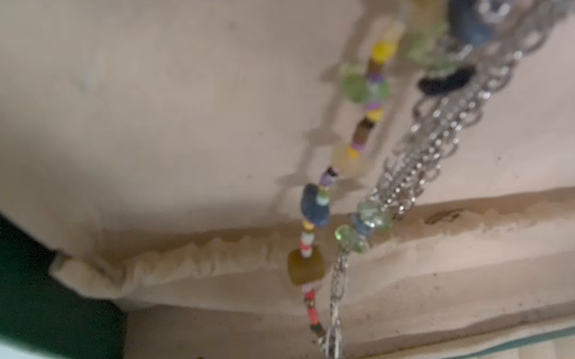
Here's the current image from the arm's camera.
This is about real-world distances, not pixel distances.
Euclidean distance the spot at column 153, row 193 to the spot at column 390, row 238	6 cm
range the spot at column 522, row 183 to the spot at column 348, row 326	7 cm
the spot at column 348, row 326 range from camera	12 cm
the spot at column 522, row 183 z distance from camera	10 cm
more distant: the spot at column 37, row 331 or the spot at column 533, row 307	the spot at column 533, row 307
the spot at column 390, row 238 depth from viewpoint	10 cm
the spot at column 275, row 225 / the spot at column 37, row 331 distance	5 cm
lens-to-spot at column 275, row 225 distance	9 cm
